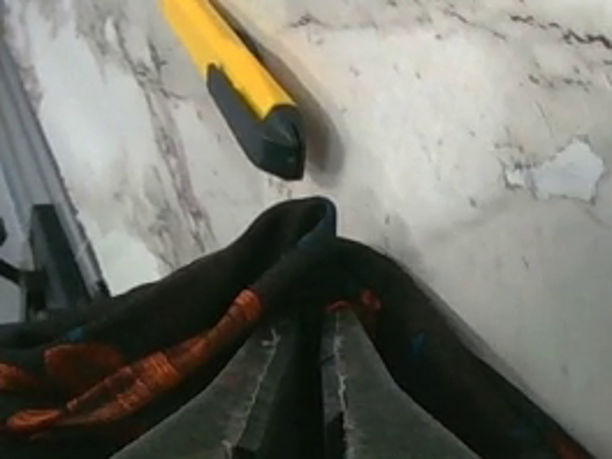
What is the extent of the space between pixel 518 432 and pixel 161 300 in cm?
5.5

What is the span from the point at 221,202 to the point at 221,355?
0.307 feet

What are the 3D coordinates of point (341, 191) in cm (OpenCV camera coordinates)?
(0.7, -0.7, 16.4)

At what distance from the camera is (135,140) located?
288 millimetres

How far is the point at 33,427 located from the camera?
127mm

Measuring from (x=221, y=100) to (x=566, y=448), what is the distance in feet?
0.329

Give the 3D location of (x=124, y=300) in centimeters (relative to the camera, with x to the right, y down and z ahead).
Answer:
(-2.7, 1.1, 13.9)

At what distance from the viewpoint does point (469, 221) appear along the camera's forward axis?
0.129 meters

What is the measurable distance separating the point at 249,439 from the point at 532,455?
0.037 meters

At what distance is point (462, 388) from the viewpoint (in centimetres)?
12.5

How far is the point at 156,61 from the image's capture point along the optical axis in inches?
10.25

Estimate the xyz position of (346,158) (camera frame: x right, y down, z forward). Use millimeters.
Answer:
(7, -13, 161)

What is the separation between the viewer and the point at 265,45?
0.190 m

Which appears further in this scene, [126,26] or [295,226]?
[126,26]

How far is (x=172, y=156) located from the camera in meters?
0.253

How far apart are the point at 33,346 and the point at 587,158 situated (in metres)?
0.087

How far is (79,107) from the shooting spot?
360mm

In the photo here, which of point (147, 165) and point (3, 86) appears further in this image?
point (3, 86)

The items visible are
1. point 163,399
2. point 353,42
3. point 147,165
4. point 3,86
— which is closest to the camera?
point 163,399

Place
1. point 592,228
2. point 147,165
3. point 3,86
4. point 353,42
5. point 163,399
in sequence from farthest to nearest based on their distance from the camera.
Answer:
point 3,86, point 147,165, point 353,42, point 163,399, point 592,228

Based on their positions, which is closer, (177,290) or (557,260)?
(557,260)

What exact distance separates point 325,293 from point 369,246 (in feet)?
0.043

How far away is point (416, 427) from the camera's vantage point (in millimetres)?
94
